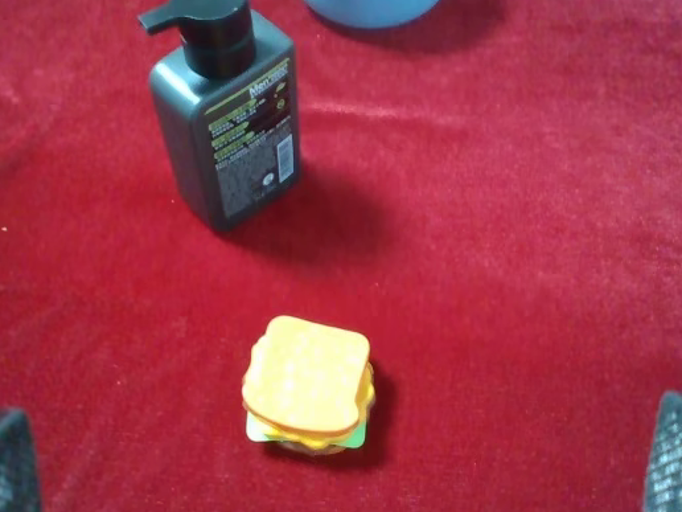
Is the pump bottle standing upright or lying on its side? Standing upright
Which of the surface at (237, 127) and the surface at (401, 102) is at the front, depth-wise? the surface at (237, 127)
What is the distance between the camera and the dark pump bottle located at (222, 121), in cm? 35.0 cm
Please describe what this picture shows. The picture shows a toy sandwich, a dark pump bottle and part of a blue object on a red cloth surface, with parts of a gripper visible at the lower edges.
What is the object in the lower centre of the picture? A toy sandwich
